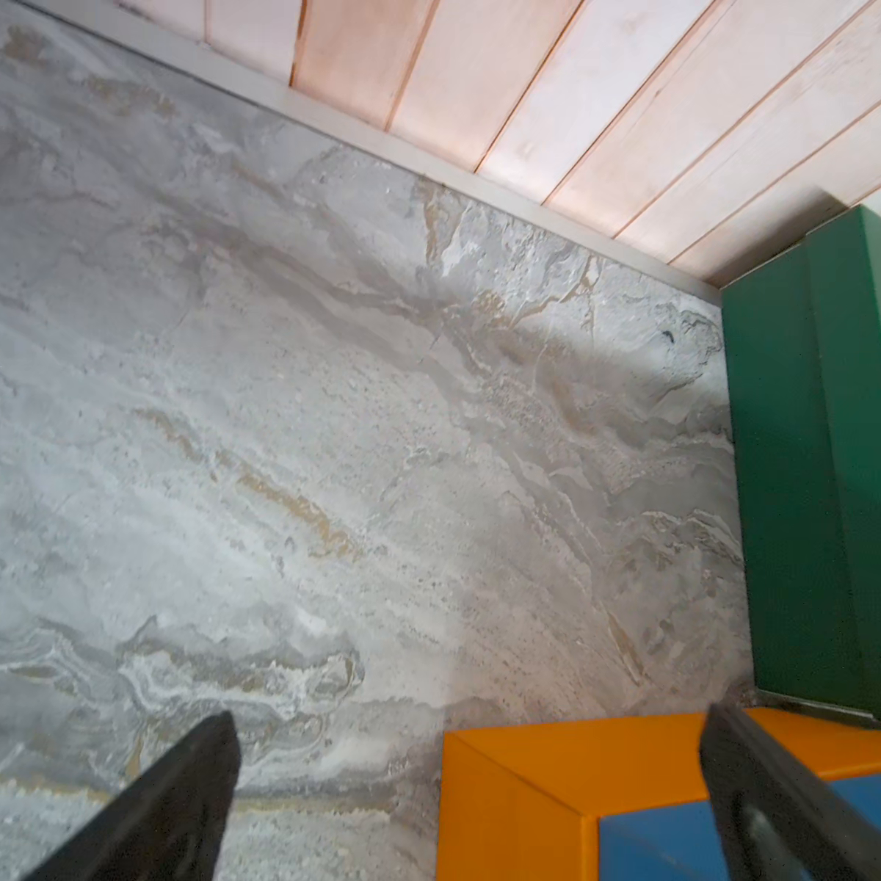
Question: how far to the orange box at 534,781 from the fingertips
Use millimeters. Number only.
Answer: 130

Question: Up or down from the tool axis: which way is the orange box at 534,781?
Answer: down

